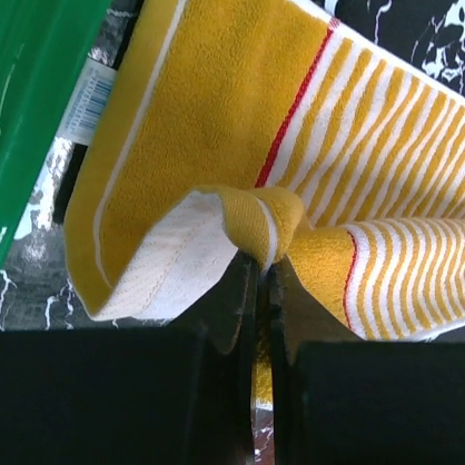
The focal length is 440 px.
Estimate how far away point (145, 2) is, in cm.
17.2
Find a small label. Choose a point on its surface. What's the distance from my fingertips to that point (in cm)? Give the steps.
Where the fingertips would meet: at (265, 258), depth ≈ 14.9 cm
Small label: at (89, 97), depth ≈ 17.9 cm
Forward = object depth − fingertip depth = 17.9 − 14.9 = 3.0 cm
Right of the fingertips ≈ -7.3 cm
Down from the fingertips ≈ -6.3 cm
Total distance = √(forward² + right² + down²) = √(3.0² + (-7.3)² + (-6.3)²) = 10.1 cm
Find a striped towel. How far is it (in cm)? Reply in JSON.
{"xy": [263, 131], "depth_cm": 22.9}
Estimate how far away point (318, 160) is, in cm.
25.6
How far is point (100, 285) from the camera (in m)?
0.20
